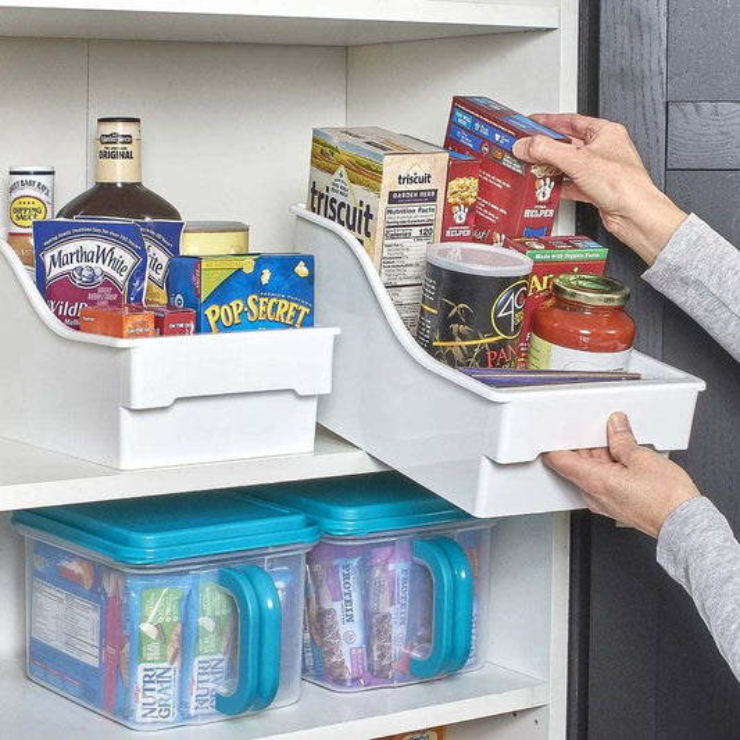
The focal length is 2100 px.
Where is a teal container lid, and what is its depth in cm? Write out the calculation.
Location: (172, 526)
Edge pixels: (14, 524), (314, 526)
Size in pixels = √((314 - 14)² + (526 - 524)²) = 300 px
Physical size ≈ 25.9 cm
Distance = focal length · physical size / size in pixels = 2100 · 25.9 / 300 = 181.3 cm
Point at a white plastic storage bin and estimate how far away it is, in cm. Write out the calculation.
Location: (464, 408)
Edge pixels: (317, 320), (683, 447)
Size in pixels = √((683 - 317)² + (447 - 320)²) = 387 px
Physical size ≈ 32.1 cm
Distance = focal length · physical size / size in pixels = 2100 · 32.1 / 387 = 174.2 cm
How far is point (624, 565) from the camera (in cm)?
190.6
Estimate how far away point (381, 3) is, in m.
1.78
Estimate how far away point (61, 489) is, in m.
1.66
